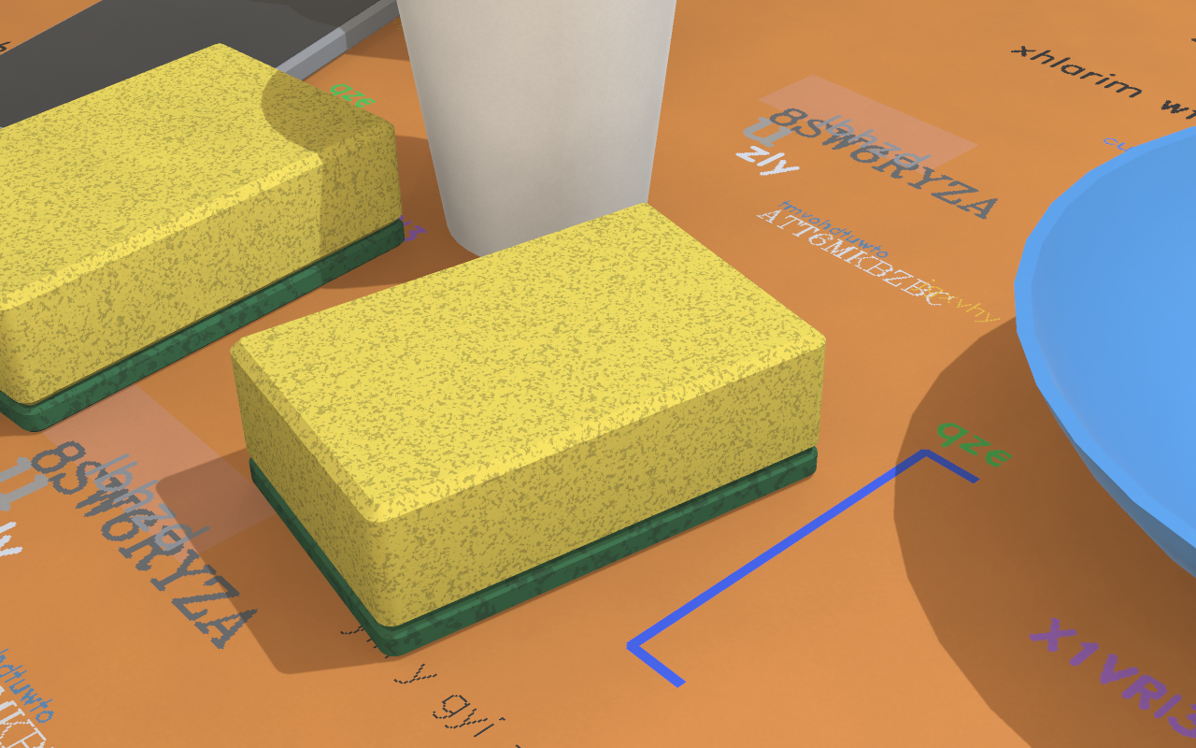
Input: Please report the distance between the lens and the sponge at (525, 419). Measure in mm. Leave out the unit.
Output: 293
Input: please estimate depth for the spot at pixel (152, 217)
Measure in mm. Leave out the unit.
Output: 353
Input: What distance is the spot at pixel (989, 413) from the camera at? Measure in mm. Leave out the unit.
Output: 347
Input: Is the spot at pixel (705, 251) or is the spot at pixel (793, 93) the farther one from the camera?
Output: spot at pixel (793, 93)
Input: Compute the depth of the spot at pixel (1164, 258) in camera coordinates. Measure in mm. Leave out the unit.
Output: 351
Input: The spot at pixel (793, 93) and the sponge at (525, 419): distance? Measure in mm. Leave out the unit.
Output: 202
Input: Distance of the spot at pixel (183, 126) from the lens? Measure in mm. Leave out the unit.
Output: 385
